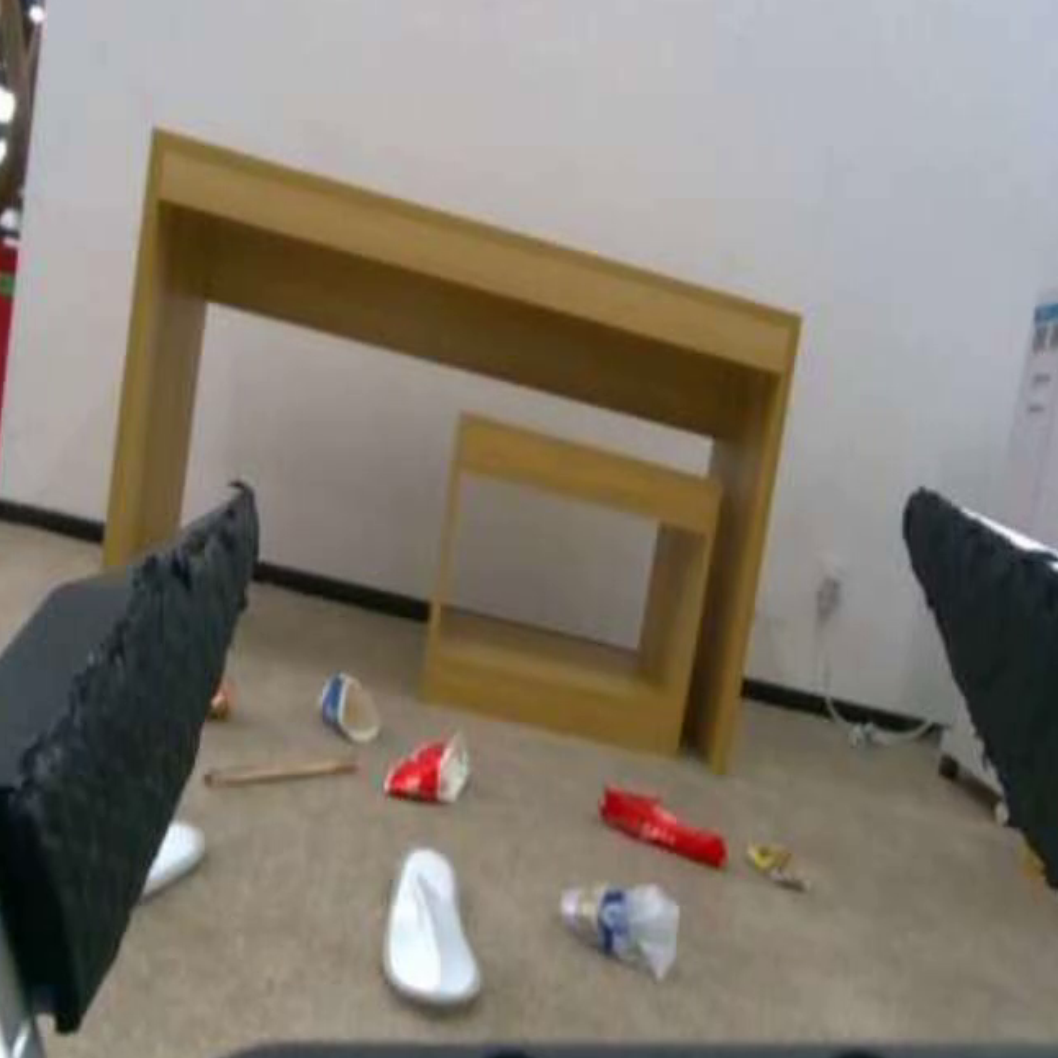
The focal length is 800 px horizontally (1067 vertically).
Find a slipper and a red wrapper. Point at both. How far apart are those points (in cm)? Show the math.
Slipper: at (428, 927), depth: about 92.7 cm
Red wrapper: at (659, 829), depth: about 132.7 cm
Offset in the image plane: about 33.9 cm
Depth offset = 132.7 - 92.7 = 40.0 cm
Distance = sqrt(offset in the image plane^2 + depth offset^2) = sqrt(33.9^2 + 40.0^2) = 52.4 cm
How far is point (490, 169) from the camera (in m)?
2.17
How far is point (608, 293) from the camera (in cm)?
162.7
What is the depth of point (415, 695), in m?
1.71
